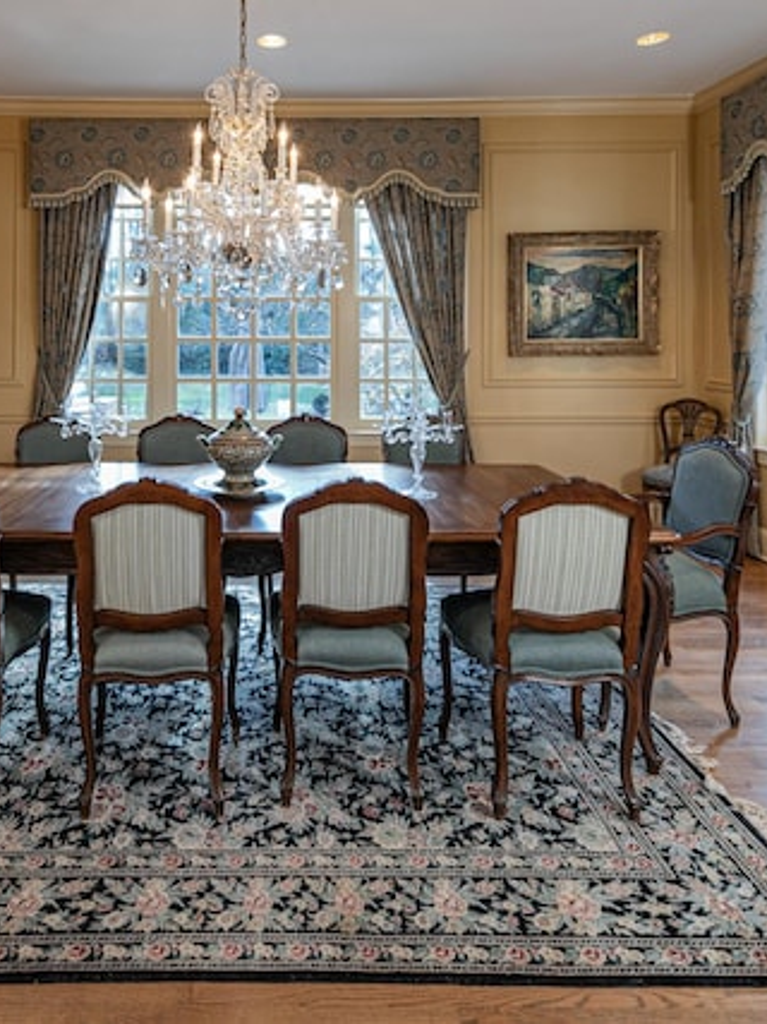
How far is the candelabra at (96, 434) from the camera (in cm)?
395.9
